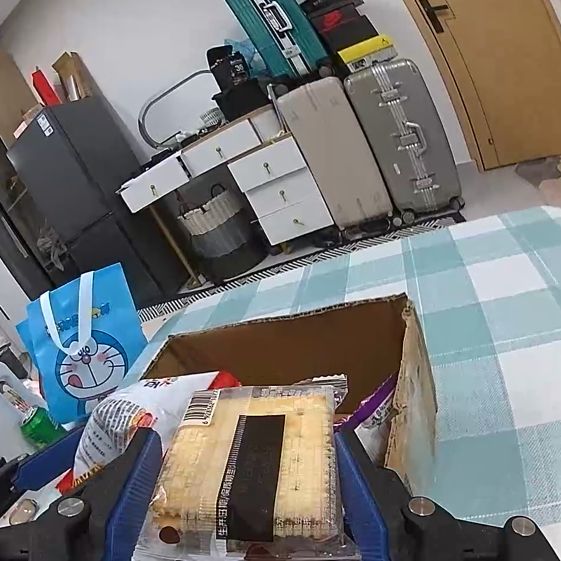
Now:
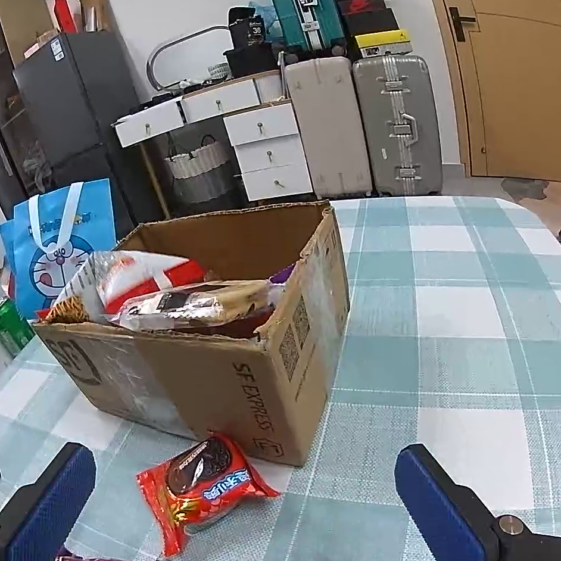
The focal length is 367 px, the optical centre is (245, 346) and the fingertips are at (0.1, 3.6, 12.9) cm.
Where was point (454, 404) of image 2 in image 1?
out of view
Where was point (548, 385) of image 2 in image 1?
out of view
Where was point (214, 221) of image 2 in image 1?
[258, 328]
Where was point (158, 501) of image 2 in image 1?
out of view
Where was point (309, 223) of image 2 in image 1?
[382, 324]
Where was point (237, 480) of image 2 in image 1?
out of view
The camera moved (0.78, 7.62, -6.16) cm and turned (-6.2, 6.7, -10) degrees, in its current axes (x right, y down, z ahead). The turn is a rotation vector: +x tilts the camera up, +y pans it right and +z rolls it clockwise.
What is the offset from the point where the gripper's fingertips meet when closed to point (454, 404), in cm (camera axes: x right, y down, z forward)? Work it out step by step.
Match in image 1: out of view, so can't triangulate
Estimated depth ≈ 23.6 cm
Right of the camera ≈ 15.4 cm
Down from the camera ≈ 4.3 cm
Offset = (right, down, depth) − fingertips = (15.4, 4.3, 23.6) − (0.1, 3.6, 12.9) = (15.3, 0.7, 10.7) cm
Would the fingertips close on that exact spot? no
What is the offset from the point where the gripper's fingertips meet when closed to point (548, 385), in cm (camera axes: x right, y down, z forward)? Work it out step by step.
Match in image 1: out of view, so can't triangulate
Estimated depth ≈ 21.4 cm
Right of the camera ≈ 23.9 cm
Down from the camera ≈ 3.1 cm
Offset = (right, down, depth) − fingertips = (23.9, 3.1, 21.4) − (0.1, 3.6, 12.9) = (23.8, -0.5, 8.5) cm
Would the fingertips close on that exact spot? no
